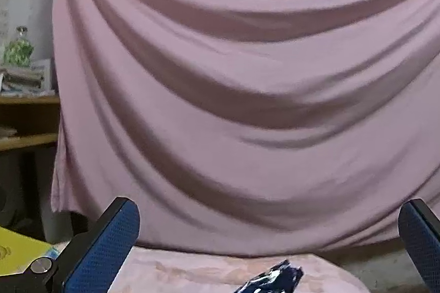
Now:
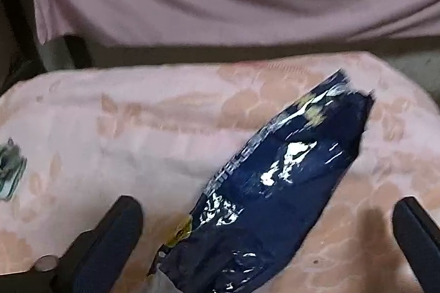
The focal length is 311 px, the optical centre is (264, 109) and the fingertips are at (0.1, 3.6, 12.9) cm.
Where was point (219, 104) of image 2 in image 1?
[224, 274]
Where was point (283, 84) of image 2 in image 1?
[259, 267]
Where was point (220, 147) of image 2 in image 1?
[226, 290]
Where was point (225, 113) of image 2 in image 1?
[227, 278]
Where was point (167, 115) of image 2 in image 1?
[195, 275]
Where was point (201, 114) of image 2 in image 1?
[213, 277]
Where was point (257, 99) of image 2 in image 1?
[245, 272]
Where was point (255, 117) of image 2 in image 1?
[243, 279]
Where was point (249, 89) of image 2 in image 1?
[240, 268]
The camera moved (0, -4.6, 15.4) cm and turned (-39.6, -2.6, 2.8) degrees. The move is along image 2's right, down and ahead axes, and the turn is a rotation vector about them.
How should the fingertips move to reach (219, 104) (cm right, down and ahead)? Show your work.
Match in image 1: (224, 274)
Lens distortion: too large to triangulate
Depth by eye ~ 15.6 cm
Right of the camera = (x - centre x) * depth / focal length = (219 - 264) * 15.6 / 311 = -2.3 cm
Down from the camera = (y - centre y) * depth / focal length = (104 - 109) * 15.6 / 311 = -0.3 cm
From the fingertips = (right, down, depth) - fingertips = (-2.3, -0.3, 15.6) - (0.1, 3.6, 12.9) = (-2.4, -3.9, 2.7) cm
Between the fingers? no
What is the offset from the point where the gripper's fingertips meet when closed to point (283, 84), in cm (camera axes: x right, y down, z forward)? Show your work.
Match in image 1: (259, 267)
Lens distortion: too large to triangulate
Depth by eye ~ 16.1 cm
Right of the camera = (x - centre x) * depth / focal length = (283 - 264) * 16.1 / 311 = 1.0 cm
Down from the camera = (y - centre y) * depth / focal length = (84 - 109) * 16.1 / 311 = -1.3 cm
From the fingertips = (right, down, depth) - fingertips = (1.0, -1.3, 16.1) - (0.1, 3.6, 12.9) = (0.9, -4.9, 3.2) cm
Between the fingers? no
